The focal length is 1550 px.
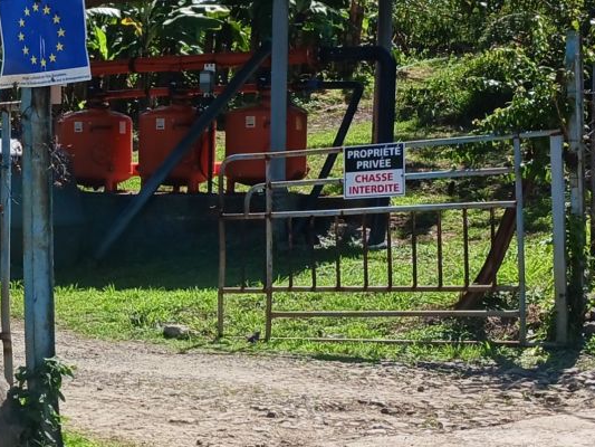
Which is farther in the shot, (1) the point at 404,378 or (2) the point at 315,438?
(1) the point at 404,378

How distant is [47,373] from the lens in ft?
19.9

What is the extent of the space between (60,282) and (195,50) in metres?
6.97

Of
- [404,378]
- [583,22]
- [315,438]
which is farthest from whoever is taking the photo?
[583,22]

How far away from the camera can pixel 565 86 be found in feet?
32.8

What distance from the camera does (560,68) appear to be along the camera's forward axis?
38.2ft

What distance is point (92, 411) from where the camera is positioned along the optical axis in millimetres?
7244

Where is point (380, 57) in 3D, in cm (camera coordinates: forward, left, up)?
(1349, -68, 141)

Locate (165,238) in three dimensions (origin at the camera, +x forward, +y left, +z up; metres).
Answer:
(13.76, 1.16, -0.13)

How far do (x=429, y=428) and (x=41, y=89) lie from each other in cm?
242

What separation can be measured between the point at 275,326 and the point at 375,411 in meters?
2.55

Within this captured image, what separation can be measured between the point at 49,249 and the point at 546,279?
16.2 feet

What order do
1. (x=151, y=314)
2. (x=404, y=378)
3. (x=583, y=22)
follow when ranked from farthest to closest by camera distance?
1. (x=583, y=22)
2. (x=151, y=314)
3. (x=404, y=378)

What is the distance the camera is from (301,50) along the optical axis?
13691 mm

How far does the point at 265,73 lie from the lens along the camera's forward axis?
15.7 metres

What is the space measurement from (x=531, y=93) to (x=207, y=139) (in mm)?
5472

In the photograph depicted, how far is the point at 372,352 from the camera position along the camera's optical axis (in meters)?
9.09

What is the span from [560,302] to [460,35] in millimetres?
11072

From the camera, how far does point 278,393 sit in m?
7.81

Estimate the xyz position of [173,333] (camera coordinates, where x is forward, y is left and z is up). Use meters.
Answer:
(9.72, 0.77, -0.69)

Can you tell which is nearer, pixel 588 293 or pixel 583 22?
pixel 588 293

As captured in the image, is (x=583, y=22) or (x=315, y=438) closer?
(x=315, y=438)

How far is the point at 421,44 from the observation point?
27.5 meters
